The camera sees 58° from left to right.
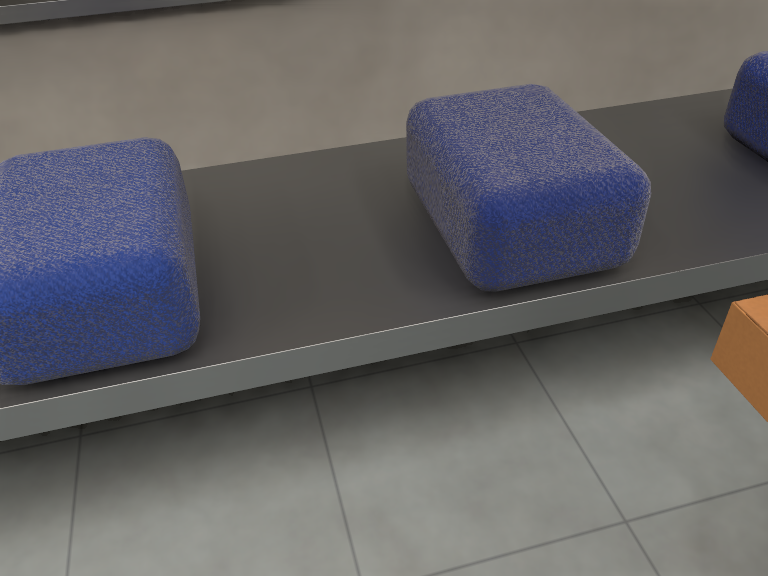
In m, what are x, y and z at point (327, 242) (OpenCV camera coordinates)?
(-0.128, -0.103, 1.560)

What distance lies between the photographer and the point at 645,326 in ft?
6.618

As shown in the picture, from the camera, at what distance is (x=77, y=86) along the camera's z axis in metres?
1.746

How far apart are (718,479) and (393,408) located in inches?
31.20

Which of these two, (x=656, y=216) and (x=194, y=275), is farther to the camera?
(x=656, y=216)

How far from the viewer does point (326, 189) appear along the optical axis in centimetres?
174.2

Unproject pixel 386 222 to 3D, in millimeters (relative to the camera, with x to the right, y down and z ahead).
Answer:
(6, -154, 1617)

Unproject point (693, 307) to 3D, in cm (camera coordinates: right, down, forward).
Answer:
(93.7, 5.9, 207.7)

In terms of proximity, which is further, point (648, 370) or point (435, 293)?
point (648, 370)

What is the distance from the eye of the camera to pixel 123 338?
118.5cm

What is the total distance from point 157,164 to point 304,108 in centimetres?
65.7

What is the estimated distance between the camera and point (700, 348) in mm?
1940

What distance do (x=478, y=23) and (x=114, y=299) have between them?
1306 mm

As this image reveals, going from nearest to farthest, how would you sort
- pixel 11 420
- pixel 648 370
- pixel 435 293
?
pixel 11 420, pixel 435 293, pixel 648 370

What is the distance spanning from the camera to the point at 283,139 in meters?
1.981

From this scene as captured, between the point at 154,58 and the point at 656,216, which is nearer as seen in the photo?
the point at 656,216

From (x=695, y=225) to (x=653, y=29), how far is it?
82.3cm

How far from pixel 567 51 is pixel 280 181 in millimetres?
961

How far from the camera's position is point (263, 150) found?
78.18 inches

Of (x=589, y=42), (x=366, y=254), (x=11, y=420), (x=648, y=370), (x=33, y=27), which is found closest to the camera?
(x=11, y=420)

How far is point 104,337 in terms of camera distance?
3.851ft

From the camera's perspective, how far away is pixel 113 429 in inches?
69.65

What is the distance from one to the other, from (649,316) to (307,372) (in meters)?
1.184
